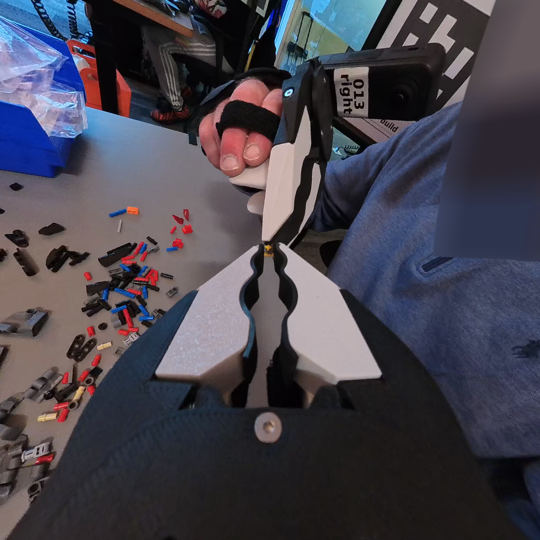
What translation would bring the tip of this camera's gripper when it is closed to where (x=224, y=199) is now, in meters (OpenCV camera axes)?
(-0.091, -0.126, 0.304)

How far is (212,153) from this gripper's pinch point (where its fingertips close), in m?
0.116

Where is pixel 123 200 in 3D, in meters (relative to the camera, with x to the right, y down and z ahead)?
(-0.230, -0.109, 0.356)

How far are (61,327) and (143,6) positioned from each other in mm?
1442

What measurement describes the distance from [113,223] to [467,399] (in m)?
0.473

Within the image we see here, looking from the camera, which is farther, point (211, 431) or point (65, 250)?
point (65, 250)

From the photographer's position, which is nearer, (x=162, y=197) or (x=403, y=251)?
(x=403, y=251)

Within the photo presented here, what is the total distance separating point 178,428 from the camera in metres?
0.049

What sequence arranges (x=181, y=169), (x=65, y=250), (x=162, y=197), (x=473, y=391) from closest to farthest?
(x=473, y=391) < (x=65, y=250) < (x=162, y=197) < (x=181, y=169)

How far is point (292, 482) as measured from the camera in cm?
4.2

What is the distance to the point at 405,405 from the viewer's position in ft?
0.186

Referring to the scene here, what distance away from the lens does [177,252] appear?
0.343 m

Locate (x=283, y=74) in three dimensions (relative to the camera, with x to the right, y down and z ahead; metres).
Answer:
(0.011, -0.171, 0.198)

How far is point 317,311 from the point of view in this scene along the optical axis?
0.277 ft

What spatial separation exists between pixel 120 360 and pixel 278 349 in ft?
0.893

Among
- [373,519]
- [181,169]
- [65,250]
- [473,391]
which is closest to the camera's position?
[373,519]

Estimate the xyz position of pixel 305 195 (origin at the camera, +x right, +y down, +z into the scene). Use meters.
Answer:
(0.029, -0.059, 0.181)

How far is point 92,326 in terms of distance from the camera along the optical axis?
0.804ft

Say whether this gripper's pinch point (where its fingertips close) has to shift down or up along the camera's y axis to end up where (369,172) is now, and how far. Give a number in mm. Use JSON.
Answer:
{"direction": "up", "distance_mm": 154}

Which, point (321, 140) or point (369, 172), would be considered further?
point (369, 172)

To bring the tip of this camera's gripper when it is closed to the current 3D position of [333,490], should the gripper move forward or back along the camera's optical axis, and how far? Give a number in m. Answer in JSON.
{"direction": "back", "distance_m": 0.111}

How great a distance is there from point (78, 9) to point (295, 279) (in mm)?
3841

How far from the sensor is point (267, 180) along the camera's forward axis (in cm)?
14.9

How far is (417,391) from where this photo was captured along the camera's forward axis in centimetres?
6.0

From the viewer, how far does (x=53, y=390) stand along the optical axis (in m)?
0.204

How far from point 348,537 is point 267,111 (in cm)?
20.1

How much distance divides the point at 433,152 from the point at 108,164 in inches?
19.50
